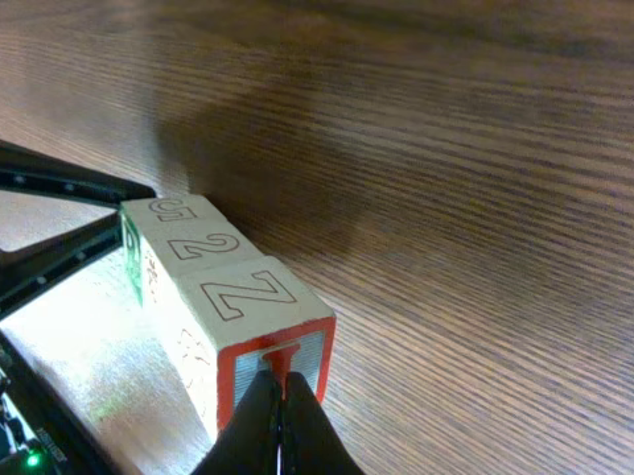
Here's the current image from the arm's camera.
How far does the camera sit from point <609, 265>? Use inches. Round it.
4 in

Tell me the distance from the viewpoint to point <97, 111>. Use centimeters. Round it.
20 cm

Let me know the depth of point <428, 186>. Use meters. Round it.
0.11 m

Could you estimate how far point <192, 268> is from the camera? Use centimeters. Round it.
11 cm

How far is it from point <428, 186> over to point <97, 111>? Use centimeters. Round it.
17 cm

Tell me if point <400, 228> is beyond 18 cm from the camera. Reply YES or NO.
NO

